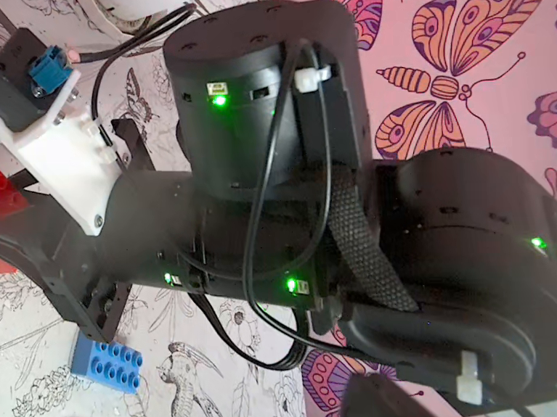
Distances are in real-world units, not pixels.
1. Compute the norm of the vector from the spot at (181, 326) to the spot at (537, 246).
390 millimeters.
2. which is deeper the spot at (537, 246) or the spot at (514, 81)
The spot at (514, 81).
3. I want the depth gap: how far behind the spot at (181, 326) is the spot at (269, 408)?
162 millimeters.
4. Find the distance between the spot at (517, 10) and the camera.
766 millimeters.
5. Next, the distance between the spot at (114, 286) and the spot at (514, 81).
667 millimeters.
